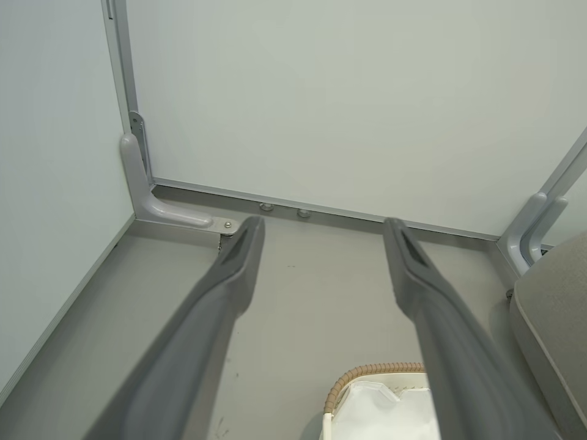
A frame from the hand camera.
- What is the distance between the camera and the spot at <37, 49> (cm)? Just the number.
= 36.0
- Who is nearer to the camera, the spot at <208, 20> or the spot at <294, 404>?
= spot at <294, 404>
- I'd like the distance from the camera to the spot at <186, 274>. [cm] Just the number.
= 56.4
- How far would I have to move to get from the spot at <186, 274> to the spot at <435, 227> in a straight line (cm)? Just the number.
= 65.2
